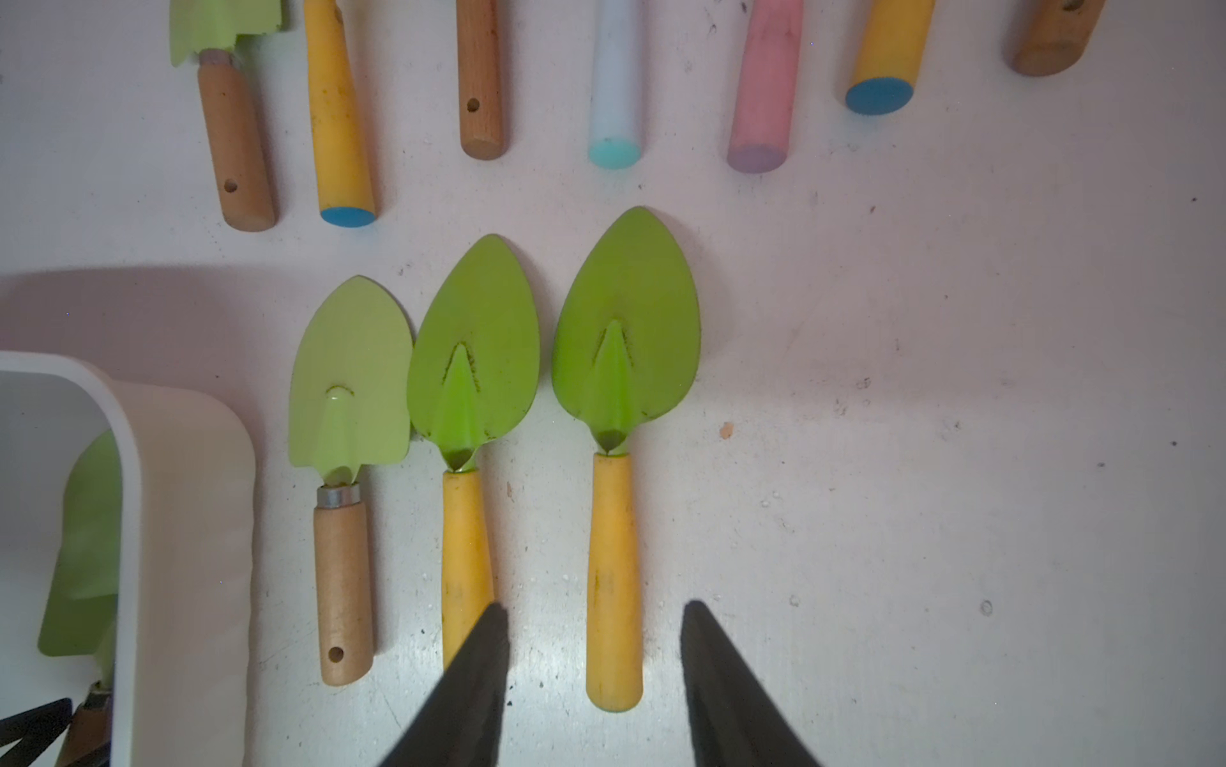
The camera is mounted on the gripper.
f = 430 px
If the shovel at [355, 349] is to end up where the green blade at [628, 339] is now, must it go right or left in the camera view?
Right
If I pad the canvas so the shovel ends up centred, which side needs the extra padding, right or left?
Left
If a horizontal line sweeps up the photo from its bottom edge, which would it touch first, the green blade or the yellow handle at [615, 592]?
The yellow handle
